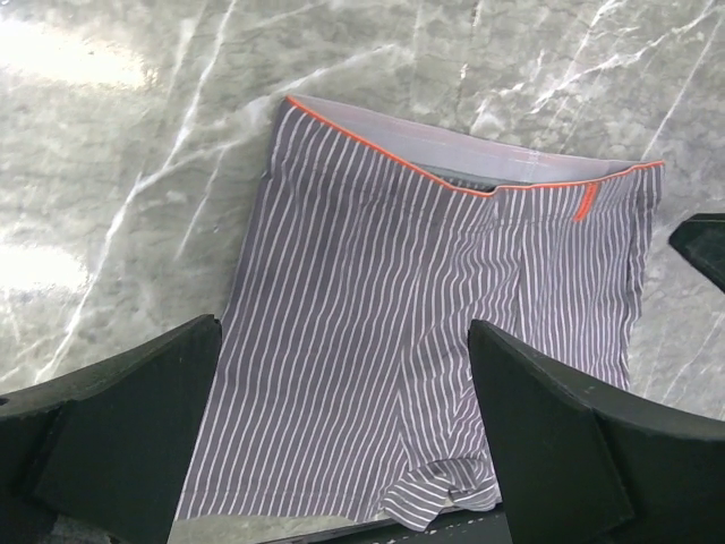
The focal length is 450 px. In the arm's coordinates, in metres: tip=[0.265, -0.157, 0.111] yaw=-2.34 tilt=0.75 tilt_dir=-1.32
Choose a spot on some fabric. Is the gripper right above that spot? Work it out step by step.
Fabric: at (343, 408)
Going straight down, the gripper lands at: (268, 263)
Error right in the image ≈ 0.045 m
Error up in the image ≈ -0.100 m
Image right, in the arm's axes = (cos(yaw), sin(yaw)) = (cos(-2.34), sin(-2.34)) = (-0.696, -0.718)
Image up, in the arm's axes = (-sin(yaw), cos(yaw)) = (0.718, -0.696)
Move = error right · image right + error up · image up = 0.045 · (-0.696, -0.718) + (-0.100) · (0.718, -0.696) = (-0.103, 0.037) m
Goal = tip + move = (0.265, -0.157) + (-0.103, 0.037) = (0.162, -0.120) m
Distance to move = √((-0.103)² + 0.037²) = 0.109 m
Lined up (within 0.02 m)? 0.109 ≥ 0.02, so no
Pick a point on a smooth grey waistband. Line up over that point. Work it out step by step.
Smooth grey waistband: at (414, 142)
Going straight down, the gripper lands at: (268, 263)
Error right in the image ≈ 0.085 m
Error up in the image ≈ 0.064 m
Image right, in the arm's axes = (cos(yaw), sin(yaw)) = (cos(-2.34), sin(-2.34)) = (-0.696, -0.718)
Image up, in the arm's axes = (-sin(yaw), cos(yaw)) = (0.718, -0.696)
Move = error right · image right + error up · image up = 0.085 · (-0.696, -0.718) + 0.064 · (0.718, -0.696) = (-0.013, -0.106) m
Goal = tip + move = (0.265, -0.157) + (-0.013, -0.106) = (0.252, -0.263) m
Distance to move = √((-0.013)² + (-0.106)²) = 0.107 m
Lined up already (within 0.02 m)? 0.107 ≥ 0.02, so no
